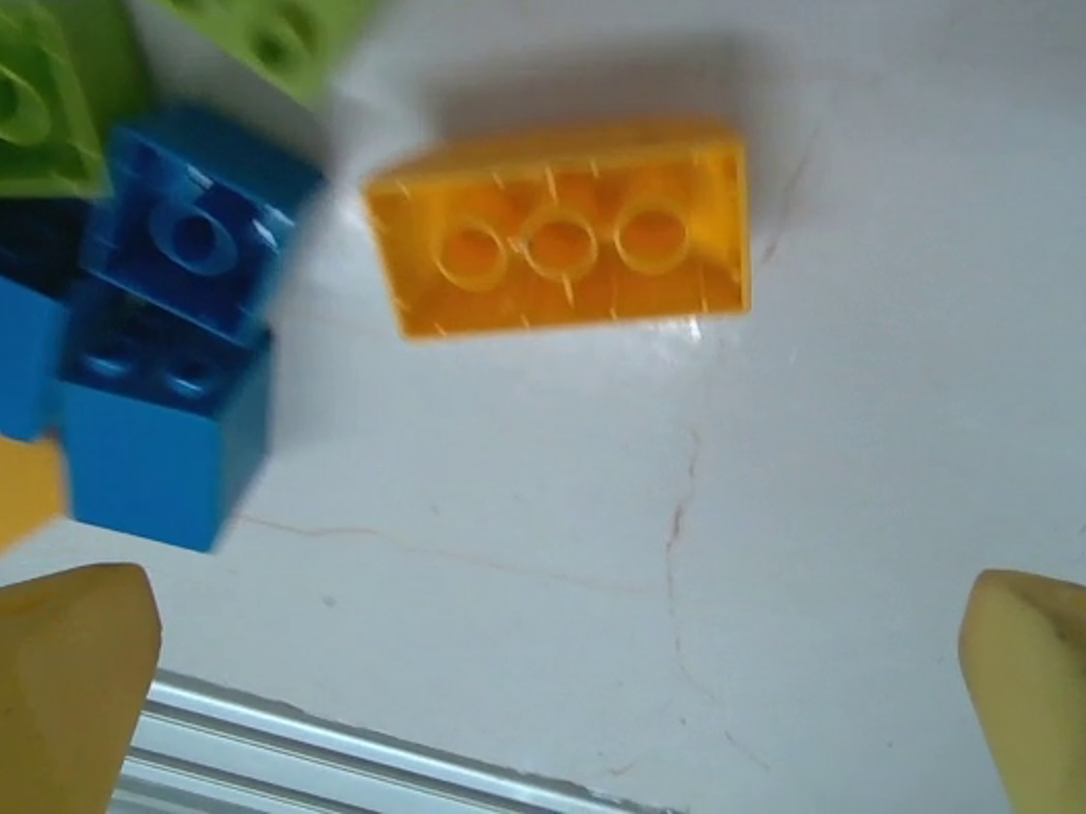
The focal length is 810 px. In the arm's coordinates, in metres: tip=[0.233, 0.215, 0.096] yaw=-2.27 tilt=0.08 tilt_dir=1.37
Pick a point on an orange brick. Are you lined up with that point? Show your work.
Orange brick: pixel (556, 246)
Where the gripper would land: (584, 343)
Gap right in the image ≈ -0.005 m
Gap up in the image ≈ 0.017 m
Image right, in the arm's axes = (cos(yaw), sin(yaw)) = (cos(-2.27), sin(-2.27)) = (-0.644, -0.765)
Image up, in the arm's axes = (-sin(yaw), cos(yaw)) = (0.765, -0.644)
Move = gap right × image right + gap up × image up = -0.005 × (-0.644, -0.765) + 0.017 × (0.765, -0.644) = (0.016, -0.007) m
New position = tip + move = (0.233, 0.215) + (0.016, -0.007) = (0.249, 0.208) m
Distance to move = √(0.016² + (-0.007)²) = 0.017 m
Lined up (within 0.02 m)? 0.017 < 0.02, so yes
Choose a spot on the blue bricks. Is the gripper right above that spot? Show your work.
Blue bricks: pixel (172, 267)
Where the gripper would land: (584, 343)
Gap right in the image ≈ -0.077 m
Gap up in the image ≈ 0.010 m
Image right, in the arm's axes = (cos(yaw), sin(yaw)) = (cos(-2.27), sin(-2.27)) = (-0.644, -0.765)
Image up, in the arm's axes = (-sin(yaw), cos(yaw)) = (0.765, -0.644)
Move = gap right × image right + gap up × image up = -0.077 × (-0.644, -0.765) + 0.010 × (0.765, -0.644) = (0.057, 0.052) m
New position = tip + move = (0.233, 0.215) + (0.057, 0.052) = (0.290, 0.267) m
Distance to move = √(0.057² + 0.052²) = 0.077 m
Lined up (within 0.02 m)? 0.077 ≥ 0.02, so no
